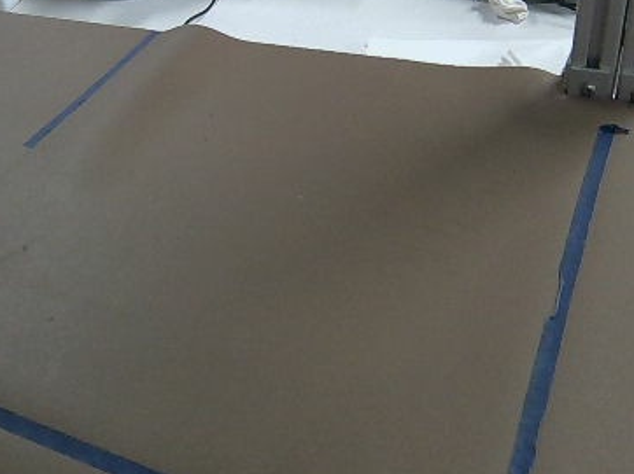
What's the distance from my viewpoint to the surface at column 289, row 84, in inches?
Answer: approx. 25.4 inches
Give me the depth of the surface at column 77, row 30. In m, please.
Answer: approx. 0.757 meters
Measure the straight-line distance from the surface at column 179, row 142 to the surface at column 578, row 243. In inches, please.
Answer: approx. 11.3 inches
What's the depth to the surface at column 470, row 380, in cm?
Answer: approx. 41.6 centimeters
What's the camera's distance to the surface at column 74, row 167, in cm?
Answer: approx. 58.4 centimeters
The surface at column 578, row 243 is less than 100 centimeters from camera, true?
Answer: yes
